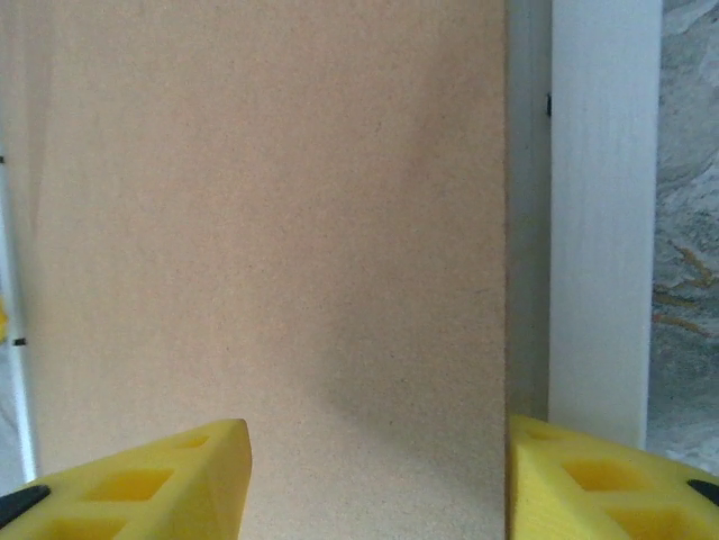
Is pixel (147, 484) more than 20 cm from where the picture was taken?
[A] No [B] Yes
[A] No
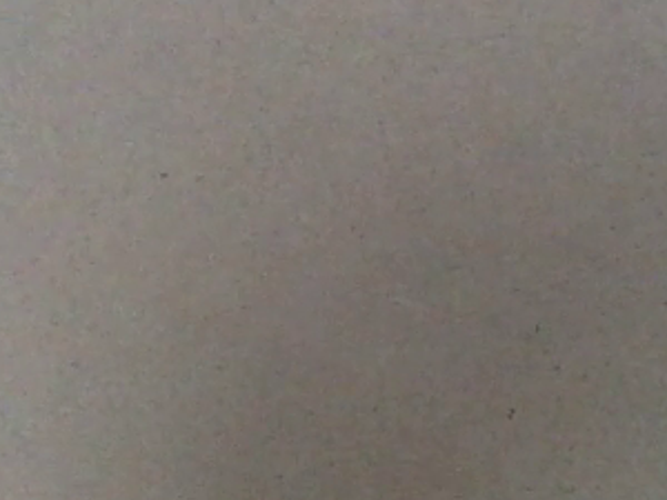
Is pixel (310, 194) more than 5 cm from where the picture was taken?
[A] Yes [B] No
[A] Yes
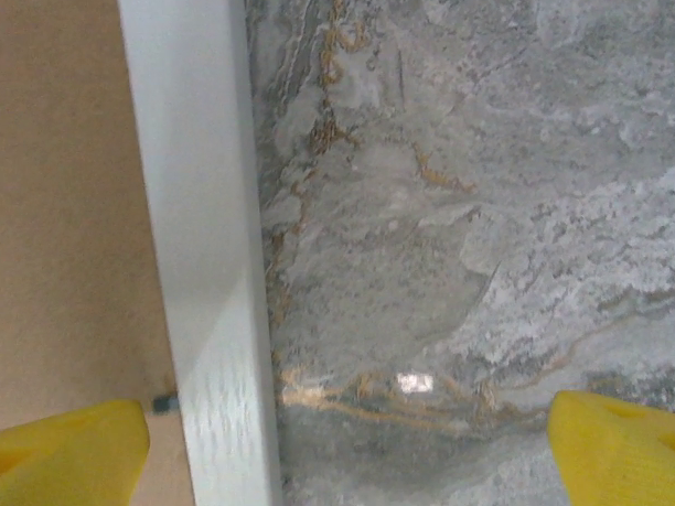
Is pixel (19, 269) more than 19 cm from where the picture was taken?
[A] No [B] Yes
[A] No
